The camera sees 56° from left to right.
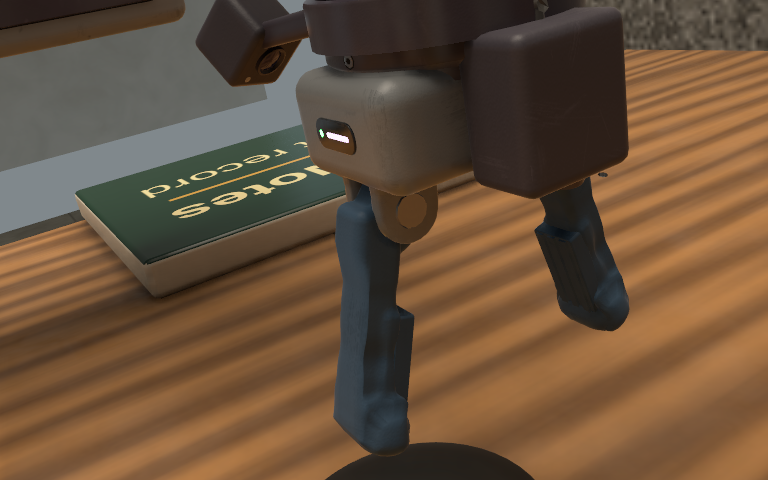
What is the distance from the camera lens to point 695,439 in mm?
328

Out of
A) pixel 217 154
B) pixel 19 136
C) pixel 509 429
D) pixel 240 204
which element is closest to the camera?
pixel 509 429

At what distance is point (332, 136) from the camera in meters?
0.178

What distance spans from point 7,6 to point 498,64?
1.296 feet

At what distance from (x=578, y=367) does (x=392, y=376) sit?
22.9cm

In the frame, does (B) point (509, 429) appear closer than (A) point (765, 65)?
Yes

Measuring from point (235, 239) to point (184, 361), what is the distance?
0.497ft

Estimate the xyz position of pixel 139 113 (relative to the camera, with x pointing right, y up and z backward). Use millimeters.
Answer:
(-2006, 1038, -5958)

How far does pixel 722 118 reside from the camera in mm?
781

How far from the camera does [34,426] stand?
17.37 inches

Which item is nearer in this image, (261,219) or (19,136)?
(261,219)

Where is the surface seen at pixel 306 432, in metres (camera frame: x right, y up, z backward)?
(-0.041, -0.102, -0.385)

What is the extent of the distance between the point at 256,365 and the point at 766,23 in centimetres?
158.5

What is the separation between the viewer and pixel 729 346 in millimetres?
389

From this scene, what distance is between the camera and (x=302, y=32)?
215 mm

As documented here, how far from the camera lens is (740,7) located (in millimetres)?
1653

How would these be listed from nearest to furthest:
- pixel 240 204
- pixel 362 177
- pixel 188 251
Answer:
1. pixel 362 177
2. pixel 188 251
3. pixel 240 204

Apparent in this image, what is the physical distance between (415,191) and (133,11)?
1.242 ft

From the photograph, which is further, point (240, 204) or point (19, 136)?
point (19, 136)

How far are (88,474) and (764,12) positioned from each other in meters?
1.702

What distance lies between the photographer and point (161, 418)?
0.424 meters

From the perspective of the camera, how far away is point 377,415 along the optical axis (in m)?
0.194

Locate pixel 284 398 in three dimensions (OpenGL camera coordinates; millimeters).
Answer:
(-58, -92, -420)
